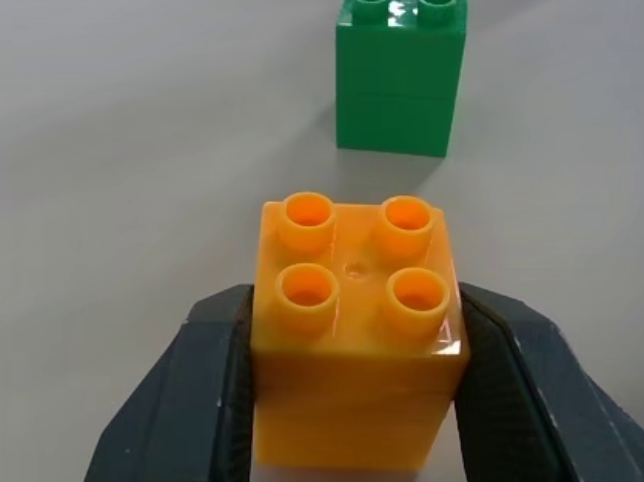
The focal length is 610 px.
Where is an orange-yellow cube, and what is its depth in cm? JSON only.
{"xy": [358, 338], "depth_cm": 8.4}
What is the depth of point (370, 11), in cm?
14.8
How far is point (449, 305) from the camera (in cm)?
8.9
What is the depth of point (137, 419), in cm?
6.7
